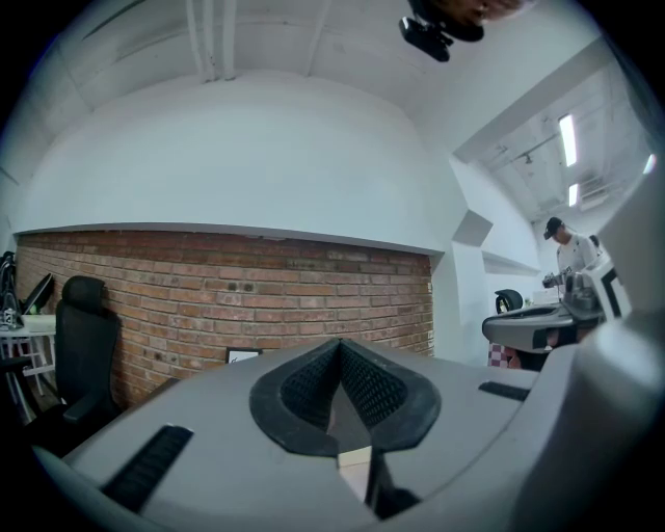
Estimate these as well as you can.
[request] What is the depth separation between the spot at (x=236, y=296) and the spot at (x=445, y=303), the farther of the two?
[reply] The gap is 0.224m.
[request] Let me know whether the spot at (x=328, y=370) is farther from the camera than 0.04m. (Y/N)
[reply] Y.
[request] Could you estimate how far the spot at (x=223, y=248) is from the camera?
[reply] Maybe 0.611m.
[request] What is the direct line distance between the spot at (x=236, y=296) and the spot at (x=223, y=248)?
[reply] Looks like 0.222m.
